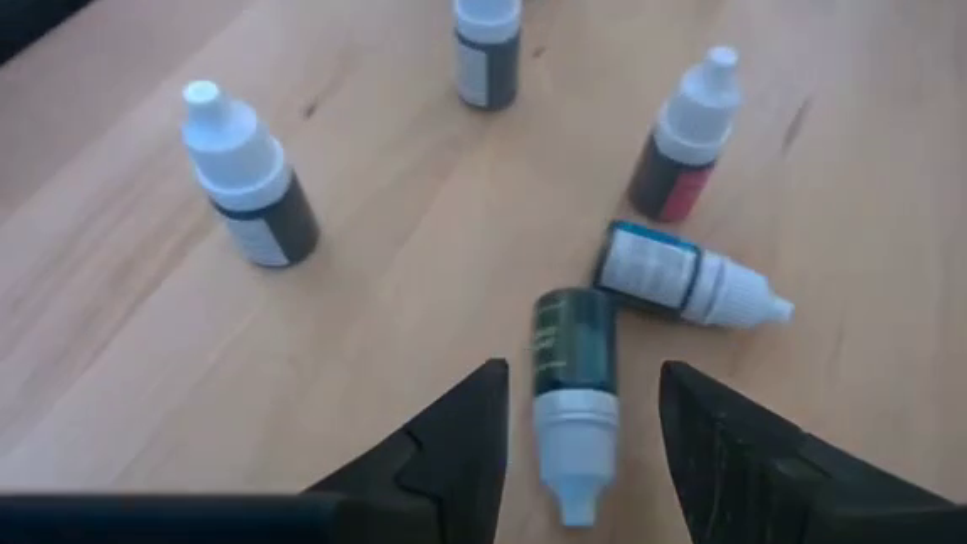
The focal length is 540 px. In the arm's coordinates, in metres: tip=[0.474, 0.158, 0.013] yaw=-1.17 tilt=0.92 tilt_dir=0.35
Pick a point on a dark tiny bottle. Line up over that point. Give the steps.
Dark tiny bottle: at (484, 31)
Going straight down, the gripper lands at: (589, 396)
Gap right in the picture: about -0.027 m
Gap up in the picture: about 0.094 m
Picture right, in the arm's axes = (cos(yaw), sin(yaw)) = (cos(-1.17), sin(-1.17)) = (0.390, -0.921)
Picture up, in the arm's axes = (-sin(yaw), cos(yaw)) = (0.921, 0.390)
Move = gap right * picture right + gap up * picture up = -0.027 * (0.390, -0.921) + 0.094 * (0.921, 0.390) = (0.076, 0.062) m
Goal = tip + move = (0.474, 0.158) + (0.076, 0.062) = (0.550, 0.220) m
Length of the move = sqrt(0.076^2 + 0.062^2) = 0.098 m
Lined up before the move (within 0.02 m)? 0.098 >= 0.02, so no
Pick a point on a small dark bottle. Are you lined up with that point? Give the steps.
Small dark bottle: at (245, 174)
Going straight down, the gripper lands at: (589, 396)
Gap right in the picture: about -0.070 m
Gap up in the picture: about 0.036 m
Picture right, in the arm's axes = (cos(yaw), sin(yaw)) = (cos(-1.17), sin(-1.17)) = (0.390, -0.921)
Picture up, in the arm's axes = (-sin(yaw), cos(yaw)) = (0.921, 0.390)
Move = gap right * picture right + gap up * picture up = -0.070 * (0.390, -0.921) + 0.036 * (0.921, 0.390) = (0.006, 0.079) m
Goal = tip + move = (0.474, 0.158) + (0.006, 0.079) = (0.480, 0.237) m
Length of the move = sqrt(0.006^2 + 0.079^2) = 0.079 m
Lined up (within 0.02 m)? 0.079 >= 0.02, so no
